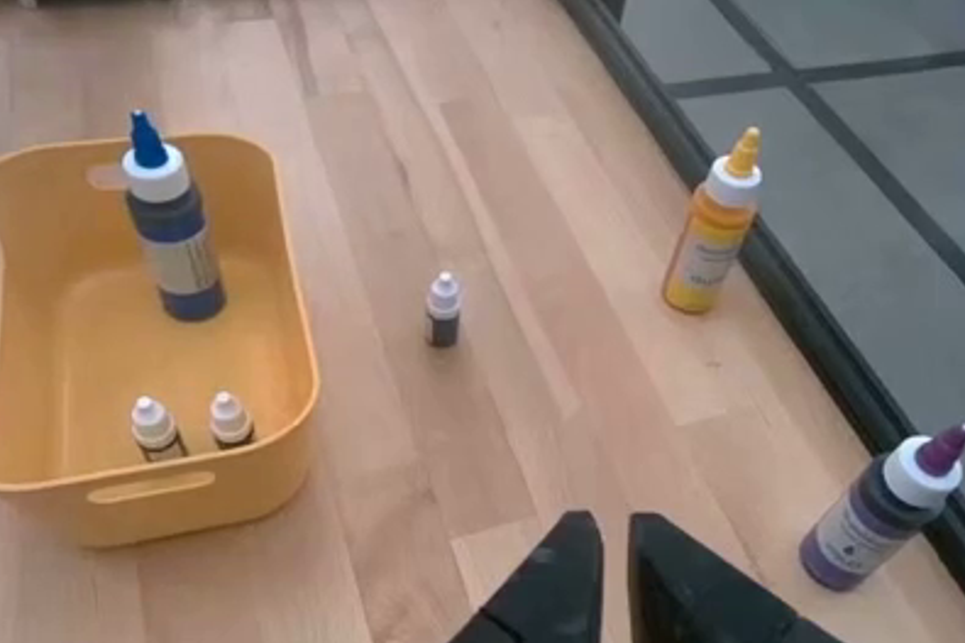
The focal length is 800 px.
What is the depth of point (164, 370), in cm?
41.9
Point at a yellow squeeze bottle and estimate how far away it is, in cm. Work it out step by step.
Location: (719, 218)
Edges: (687, 312), (750, 127)
Size in pixels = √((750 − 687)² + (312 − 127)²) = 195 px
Physical size ≈ 11.3 cm
Depth = focal length × physical size / size in pixels = 800 × 11.3 / 195 = 46.4 cm
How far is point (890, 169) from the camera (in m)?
2.012
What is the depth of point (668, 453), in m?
0.430
